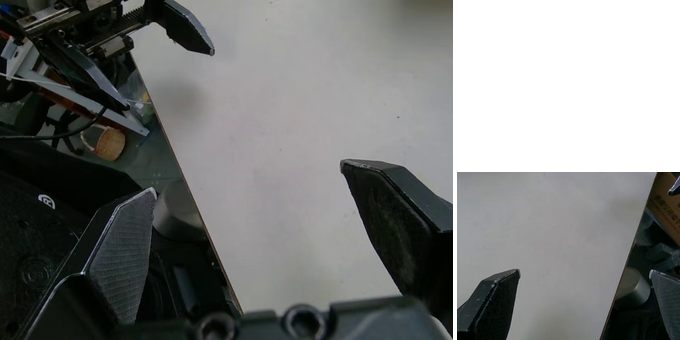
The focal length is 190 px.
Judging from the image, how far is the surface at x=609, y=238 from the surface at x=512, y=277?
5 in
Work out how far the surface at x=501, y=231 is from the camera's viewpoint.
6 in
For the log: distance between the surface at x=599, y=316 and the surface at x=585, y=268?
2 in
